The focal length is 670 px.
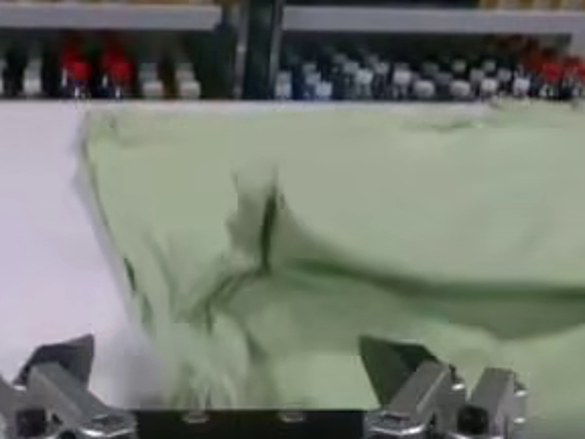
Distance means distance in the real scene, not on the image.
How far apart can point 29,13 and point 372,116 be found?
2.533 feet

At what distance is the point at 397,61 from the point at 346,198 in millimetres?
1196

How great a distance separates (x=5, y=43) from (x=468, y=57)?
1030mm

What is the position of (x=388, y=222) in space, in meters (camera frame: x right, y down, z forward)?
(0.051, 0.001, 0.380)

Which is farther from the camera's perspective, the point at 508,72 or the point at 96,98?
the point at 508,72

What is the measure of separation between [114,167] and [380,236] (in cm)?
16.2

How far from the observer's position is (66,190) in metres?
0.375

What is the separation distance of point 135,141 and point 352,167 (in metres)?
0.143

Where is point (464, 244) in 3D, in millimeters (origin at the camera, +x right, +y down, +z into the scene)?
(87, 13, 368)

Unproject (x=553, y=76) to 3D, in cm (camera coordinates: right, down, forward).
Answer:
(53.3, -29.9, 147.2)

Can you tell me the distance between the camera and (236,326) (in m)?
0.284

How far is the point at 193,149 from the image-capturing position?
0.441 metres

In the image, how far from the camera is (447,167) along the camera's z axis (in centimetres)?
47.0

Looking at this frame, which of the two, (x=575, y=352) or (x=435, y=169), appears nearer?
(x=575, y=352)

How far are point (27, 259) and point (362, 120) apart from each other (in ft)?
0.983

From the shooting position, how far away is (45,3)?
42.34 inches

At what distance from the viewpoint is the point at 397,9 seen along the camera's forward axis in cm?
127.3

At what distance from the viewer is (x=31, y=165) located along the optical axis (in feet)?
1.290

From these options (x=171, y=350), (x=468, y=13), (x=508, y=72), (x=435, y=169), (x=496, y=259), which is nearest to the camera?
(x=171, y=350)

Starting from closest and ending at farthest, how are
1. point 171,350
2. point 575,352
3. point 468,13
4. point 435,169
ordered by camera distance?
point 171,350, point 575,352, point 435,169, point 468,13

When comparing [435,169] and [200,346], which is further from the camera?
[435,169]

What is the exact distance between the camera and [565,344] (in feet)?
1.027

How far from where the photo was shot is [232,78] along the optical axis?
45.84 inches
